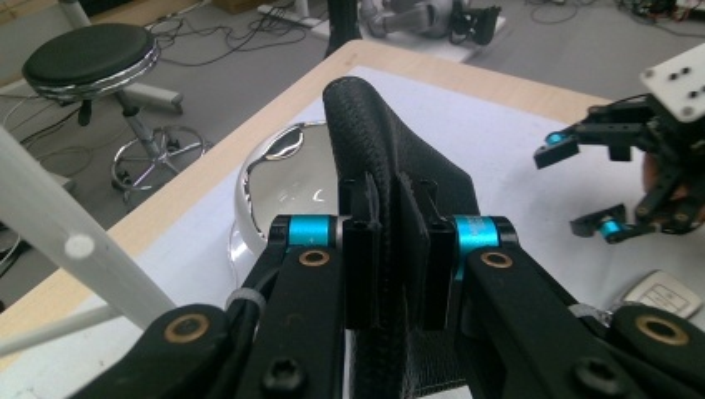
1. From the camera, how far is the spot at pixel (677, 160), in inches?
10.6 inches
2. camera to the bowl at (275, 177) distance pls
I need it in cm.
26.3 centimeters
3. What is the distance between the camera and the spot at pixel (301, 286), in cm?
6.6 centimeters
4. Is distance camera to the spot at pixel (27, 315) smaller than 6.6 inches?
no
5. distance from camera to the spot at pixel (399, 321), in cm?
9.7 centimeters
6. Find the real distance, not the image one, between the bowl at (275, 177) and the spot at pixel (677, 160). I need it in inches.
11.8 inches
